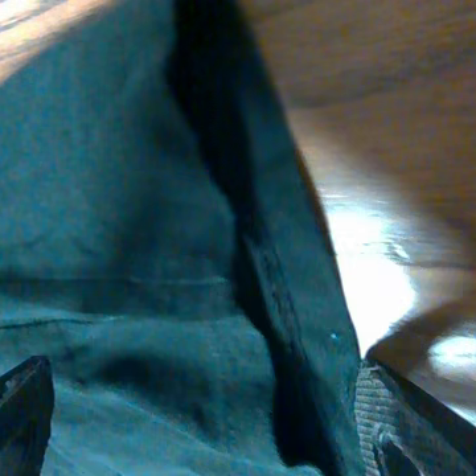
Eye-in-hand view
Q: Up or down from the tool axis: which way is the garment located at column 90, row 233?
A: Up
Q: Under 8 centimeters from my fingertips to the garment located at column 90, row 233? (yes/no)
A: Yes
